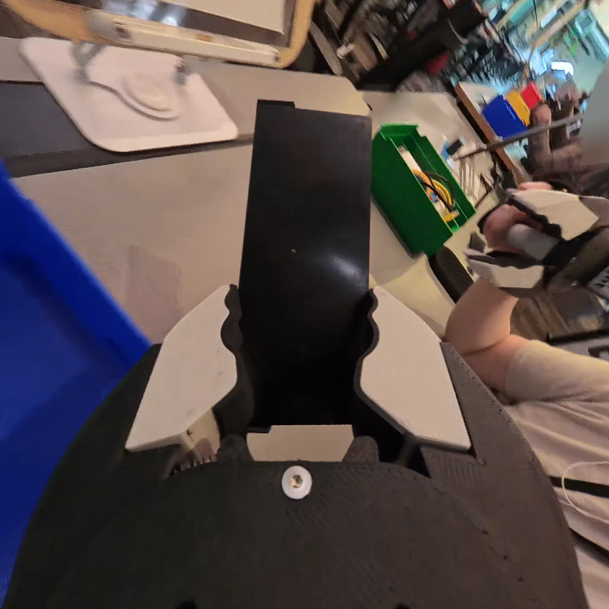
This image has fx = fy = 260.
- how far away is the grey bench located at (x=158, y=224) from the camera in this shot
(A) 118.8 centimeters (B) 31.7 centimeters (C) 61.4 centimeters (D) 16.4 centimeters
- (B) 31.7 centimeters
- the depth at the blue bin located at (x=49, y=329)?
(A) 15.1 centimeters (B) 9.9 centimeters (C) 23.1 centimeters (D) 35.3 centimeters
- (C) 23.1 centimeters
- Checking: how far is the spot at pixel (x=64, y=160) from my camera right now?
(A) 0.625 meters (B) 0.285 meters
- (B) 0.285 meters
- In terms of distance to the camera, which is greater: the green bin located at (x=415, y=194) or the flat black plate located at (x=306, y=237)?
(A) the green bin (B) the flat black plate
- (A) the green bin
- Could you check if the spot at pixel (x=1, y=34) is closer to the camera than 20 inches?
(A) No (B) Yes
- (A) No
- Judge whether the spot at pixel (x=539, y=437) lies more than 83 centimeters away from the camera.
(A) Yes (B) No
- (B) No
